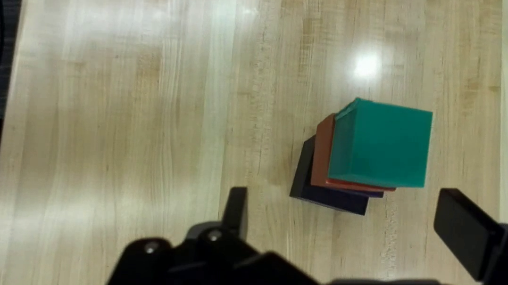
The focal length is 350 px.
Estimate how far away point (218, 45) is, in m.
0.403
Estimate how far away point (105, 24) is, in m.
0.388
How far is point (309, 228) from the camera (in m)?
0.402
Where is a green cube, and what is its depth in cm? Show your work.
Location: (380, 142)
Edges: (333, 137), (428, 149)
Span in pixels = √((428 − 333)² + (149 − 137)²) = 96 px
Real span ≈ 5.7 cm
Distance = focal length × real span ÷ span in pixels = 350 × 5.7 ÷ 96 = 20.8 cm
